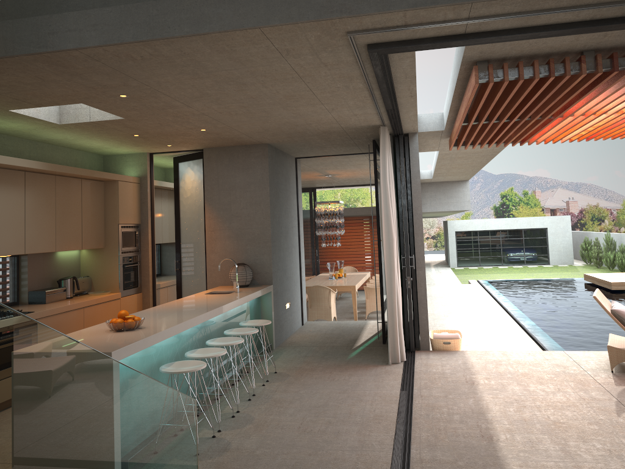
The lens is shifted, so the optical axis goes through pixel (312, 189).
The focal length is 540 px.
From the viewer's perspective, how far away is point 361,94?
17.1ft

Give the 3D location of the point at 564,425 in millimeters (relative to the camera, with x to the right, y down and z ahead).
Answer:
(2081, 1951, 4459)

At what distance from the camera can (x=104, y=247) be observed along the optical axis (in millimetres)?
7631

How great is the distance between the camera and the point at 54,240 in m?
6.59

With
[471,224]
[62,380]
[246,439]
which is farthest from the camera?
[471,224]

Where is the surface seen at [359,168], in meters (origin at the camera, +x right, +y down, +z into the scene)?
(1.04, -0.46, 11.84)

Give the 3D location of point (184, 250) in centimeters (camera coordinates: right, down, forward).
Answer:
(-204, 97, 859)

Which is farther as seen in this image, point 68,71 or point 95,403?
point 68,71

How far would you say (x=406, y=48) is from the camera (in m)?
3.74

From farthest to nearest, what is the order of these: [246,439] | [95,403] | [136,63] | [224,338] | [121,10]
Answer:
[224,338]
[246,439]
[136,63]
[121,10]
[95,403]

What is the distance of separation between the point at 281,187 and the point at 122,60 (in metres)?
4.83

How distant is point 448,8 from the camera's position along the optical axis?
318 cm

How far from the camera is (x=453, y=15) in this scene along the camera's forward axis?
3.29 meters

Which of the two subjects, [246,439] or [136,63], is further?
[246,439]

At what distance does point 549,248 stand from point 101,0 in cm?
3116

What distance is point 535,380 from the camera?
5736 millimetres

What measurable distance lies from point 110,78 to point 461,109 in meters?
3.42

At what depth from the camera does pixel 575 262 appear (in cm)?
3141

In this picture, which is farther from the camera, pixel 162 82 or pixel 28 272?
pixel 28 272

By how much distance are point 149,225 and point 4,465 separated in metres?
7.43

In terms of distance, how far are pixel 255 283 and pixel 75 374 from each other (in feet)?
21.7

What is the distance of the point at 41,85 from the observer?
14.5ft

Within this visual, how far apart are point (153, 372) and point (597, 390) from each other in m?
4.25
